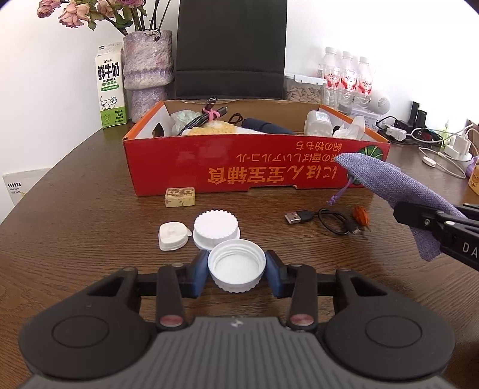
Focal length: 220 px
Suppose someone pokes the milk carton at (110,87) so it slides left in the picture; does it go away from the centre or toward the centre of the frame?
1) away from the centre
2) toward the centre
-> 1)
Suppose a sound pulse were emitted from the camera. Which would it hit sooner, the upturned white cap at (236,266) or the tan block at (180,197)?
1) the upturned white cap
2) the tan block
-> 1)
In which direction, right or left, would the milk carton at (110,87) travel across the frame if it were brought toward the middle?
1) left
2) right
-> 2)
